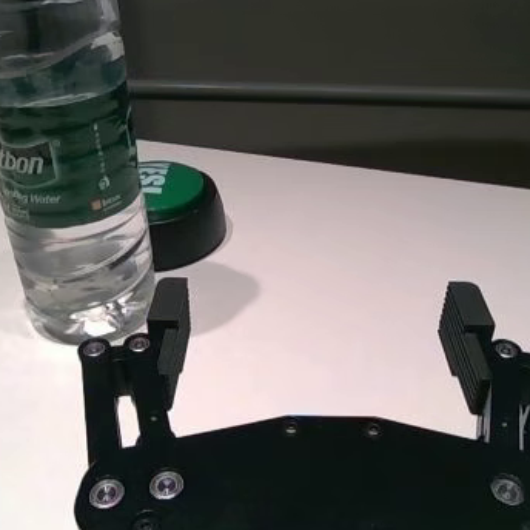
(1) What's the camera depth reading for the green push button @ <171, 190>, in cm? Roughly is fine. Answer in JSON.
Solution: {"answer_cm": 35}
